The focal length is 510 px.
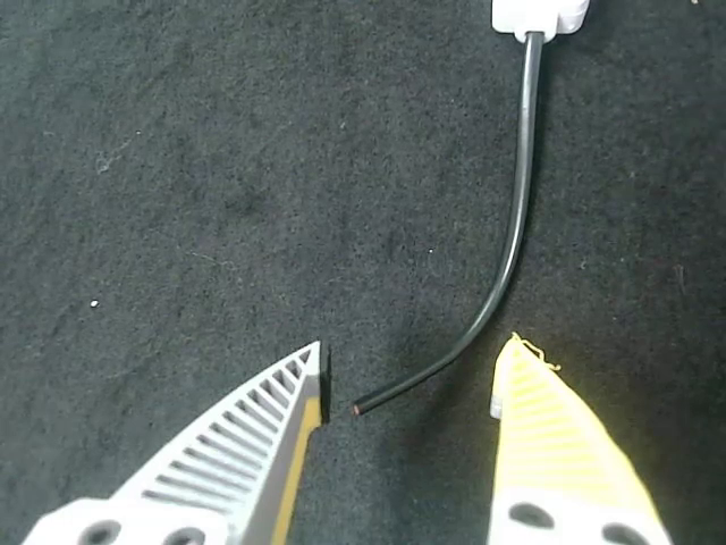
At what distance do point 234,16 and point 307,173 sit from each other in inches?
2.74

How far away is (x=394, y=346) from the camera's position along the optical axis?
151 millimetres

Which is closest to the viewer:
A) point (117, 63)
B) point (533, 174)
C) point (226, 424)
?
point (226, 424)

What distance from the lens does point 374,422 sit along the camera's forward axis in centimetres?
14.8

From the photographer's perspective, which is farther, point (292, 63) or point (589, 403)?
point (292, 63)

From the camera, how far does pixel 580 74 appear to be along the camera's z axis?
6.20 inches

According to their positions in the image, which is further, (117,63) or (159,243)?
(117,63)

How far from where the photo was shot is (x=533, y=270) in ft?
0.485

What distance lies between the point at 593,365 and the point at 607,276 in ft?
0.081

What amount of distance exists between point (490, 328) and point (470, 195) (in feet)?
0.132

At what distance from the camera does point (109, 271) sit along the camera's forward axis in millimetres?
177

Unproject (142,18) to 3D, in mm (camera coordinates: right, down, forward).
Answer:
(-80, -94, 198)

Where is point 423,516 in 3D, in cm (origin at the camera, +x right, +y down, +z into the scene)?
(2.0, 6.8, 14.0)

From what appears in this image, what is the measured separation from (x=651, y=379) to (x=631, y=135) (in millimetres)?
69

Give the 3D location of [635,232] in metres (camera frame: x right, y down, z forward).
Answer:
(0.079, -0.009, 0.144)

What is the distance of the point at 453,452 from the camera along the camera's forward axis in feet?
0.466

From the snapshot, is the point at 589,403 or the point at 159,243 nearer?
the point at 589,403

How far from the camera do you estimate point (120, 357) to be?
0.169 m

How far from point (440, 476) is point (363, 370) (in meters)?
0.035

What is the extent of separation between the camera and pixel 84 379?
17.0 centimetres

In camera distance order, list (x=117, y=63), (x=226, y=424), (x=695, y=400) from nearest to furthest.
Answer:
(x=226, y=424) < (x=695, y=400) < (x=117, y=63)

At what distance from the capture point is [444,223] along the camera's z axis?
6.15 inches
